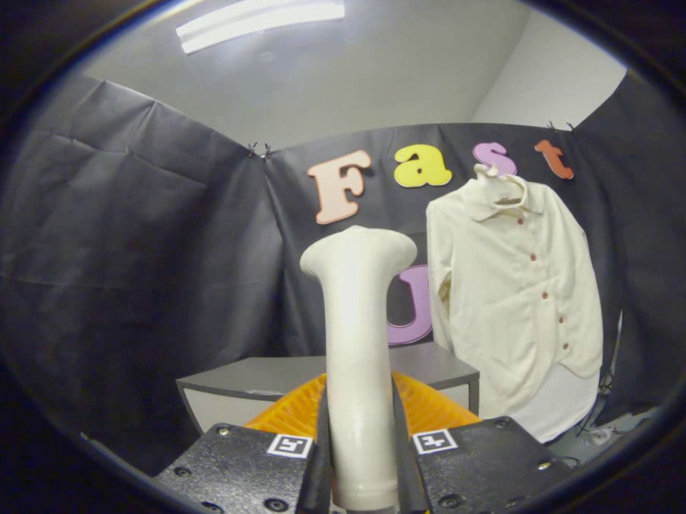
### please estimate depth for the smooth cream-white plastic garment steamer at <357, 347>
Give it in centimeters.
12.0 cm

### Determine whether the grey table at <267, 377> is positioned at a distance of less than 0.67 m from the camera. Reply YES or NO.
YES

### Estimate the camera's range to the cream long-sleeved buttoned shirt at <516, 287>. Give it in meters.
0.413 m

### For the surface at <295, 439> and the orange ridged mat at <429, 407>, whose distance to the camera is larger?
the orange ridged mat at <429, 407>

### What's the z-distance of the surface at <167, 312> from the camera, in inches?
20.1 in

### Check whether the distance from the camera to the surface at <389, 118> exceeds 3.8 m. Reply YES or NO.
NO

